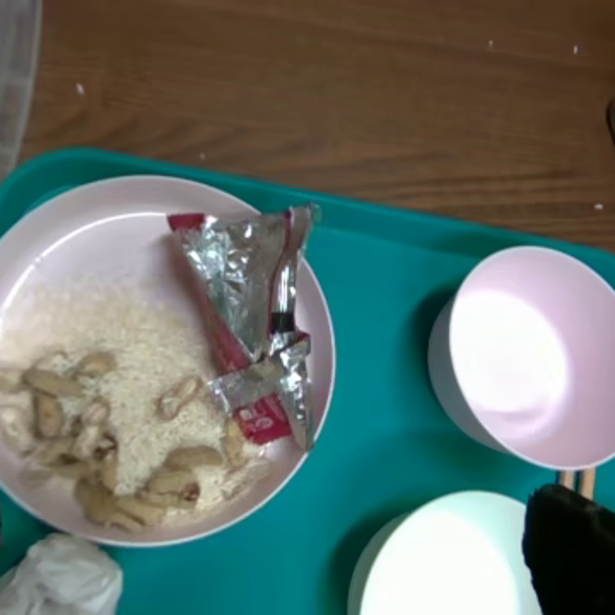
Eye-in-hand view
Q1. Seen from the camera, does reaching the white tissue from its right put the hand between the red-silver wrapper and the white tissue?
A) no B) yes
A1. B

Q2. Which appears later when sweeping across the photo from right to left, the white tissue or the red-silver wrapper?
A) the red-silver wrapper B) the white tissue
A2. B

